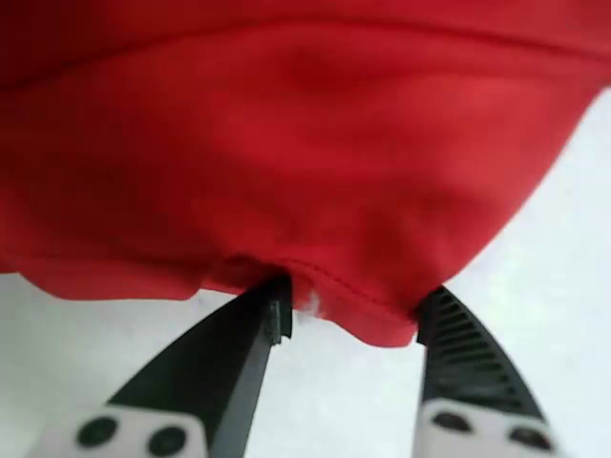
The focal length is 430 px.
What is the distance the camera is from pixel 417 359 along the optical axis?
13.6cm

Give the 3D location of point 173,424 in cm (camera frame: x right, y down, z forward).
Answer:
(-2.4, 3.3, 7.4)

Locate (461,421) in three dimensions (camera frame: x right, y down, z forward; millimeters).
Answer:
(26, 34, 76)

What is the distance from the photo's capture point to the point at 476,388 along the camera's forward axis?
0.281 ft

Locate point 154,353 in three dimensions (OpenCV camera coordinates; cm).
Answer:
(-5.5, 4.2, 14.8)

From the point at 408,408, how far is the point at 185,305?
87mm

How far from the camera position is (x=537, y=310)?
118mm

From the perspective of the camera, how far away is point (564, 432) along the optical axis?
156mm

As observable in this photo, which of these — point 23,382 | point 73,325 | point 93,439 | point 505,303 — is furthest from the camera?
point 23,382

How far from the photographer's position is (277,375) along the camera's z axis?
0.149 metres

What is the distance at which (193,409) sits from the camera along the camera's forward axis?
8.3 centimetres

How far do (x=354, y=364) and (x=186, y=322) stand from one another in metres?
0.055

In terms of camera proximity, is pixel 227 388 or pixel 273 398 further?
pixel 273 398

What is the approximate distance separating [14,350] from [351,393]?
122mm

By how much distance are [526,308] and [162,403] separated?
0.094 m

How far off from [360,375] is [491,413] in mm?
71

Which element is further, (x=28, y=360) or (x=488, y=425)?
(x=28, y=360)

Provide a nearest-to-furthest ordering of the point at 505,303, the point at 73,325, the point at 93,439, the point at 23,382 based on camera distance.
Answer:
1. the point at 93,439
2. the point at 505,303
3. the point at 73,325
4. the point at 23,382

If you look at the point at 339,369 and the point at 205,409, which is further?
the point at 339,369

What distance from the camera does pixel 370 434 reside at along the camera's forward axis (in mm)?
169

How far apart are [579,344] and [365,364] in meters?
0.063

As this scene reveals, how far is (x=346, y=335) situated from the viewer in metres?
0.132

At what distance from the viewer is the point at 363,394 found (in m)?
0.152
